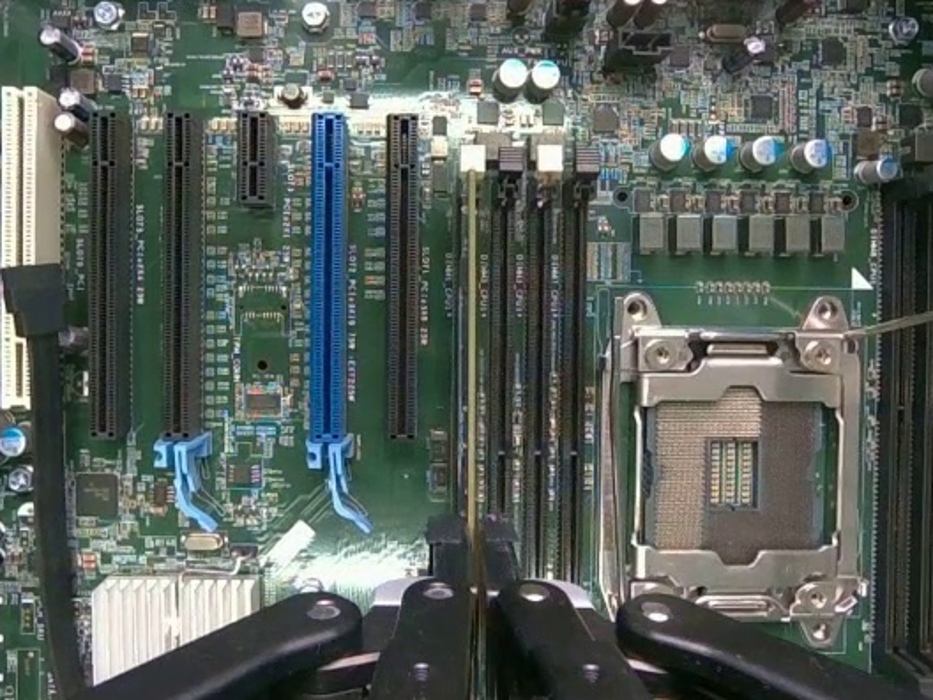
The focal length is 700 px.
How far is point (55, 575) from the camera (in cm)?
19.1
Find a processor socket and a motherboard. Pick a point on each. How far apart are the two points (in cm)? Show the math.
Processor socket: at (737, 421), depth ≈ 19.8 cm
Motherboard: at (416, 251), depth ≈ 19.6 cm
Gap in the image plane ≈ 10.4 cm
Depth gap = 19.8 − 19.6 = 0.2 cm
Total distance = √(gap in the image plane² + depth gap²) = √(10.4² + 0.2²) = 10.4 cm
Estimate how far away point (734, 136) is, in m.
0.200
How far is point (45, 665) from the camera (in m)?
0.198
